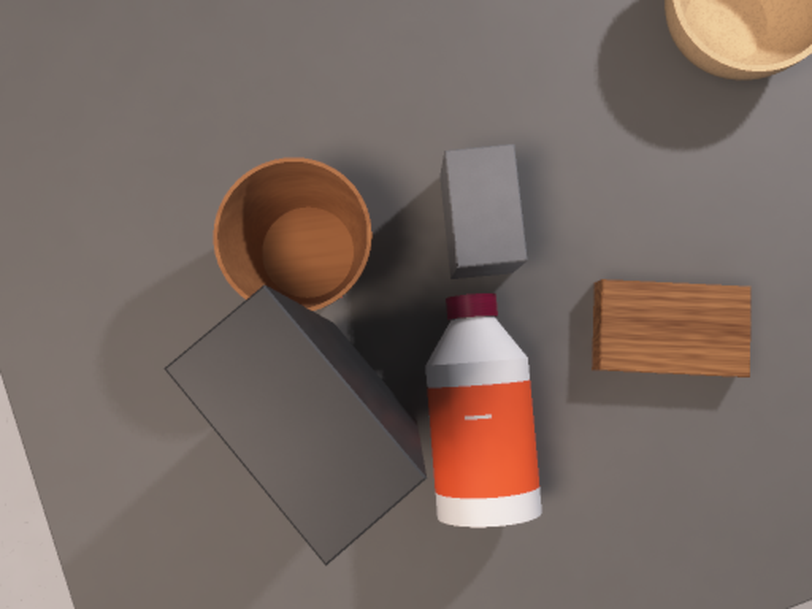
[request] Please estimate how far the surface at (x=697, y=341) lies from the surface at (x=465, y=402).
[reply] 153 millimetres
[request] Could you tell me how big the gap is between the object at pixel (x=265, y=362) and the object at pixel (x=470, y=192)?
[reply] 74 millimetres
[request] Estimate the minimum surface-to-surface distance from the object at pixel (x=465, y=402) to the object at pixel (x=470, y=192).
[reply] 14 millimetres
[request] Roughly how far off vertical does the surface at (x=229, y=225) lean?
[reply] 9°
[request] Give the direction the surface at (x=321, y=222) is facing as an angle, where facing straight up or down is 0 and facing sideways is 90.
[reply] 0°
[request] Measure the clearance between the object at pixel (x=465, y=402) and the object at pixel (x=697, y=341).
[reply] 46 millimetres
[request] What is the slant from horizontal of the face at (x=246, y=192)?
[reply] 81°
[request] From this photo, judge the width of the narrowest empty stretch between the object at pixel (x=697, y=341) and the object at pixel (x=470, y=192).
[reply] 52 millimetres
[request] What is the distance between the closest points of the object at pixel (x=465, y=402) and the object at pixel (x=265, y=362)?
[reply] 7 millimetres
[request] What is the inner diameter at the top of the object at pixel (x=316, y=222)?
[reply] 83 millimetres
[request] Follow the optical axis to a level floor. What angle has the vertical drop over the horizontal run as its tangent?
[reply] 85°
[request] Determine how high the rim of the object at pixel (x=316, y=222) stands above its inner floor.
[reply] 60 millimetres
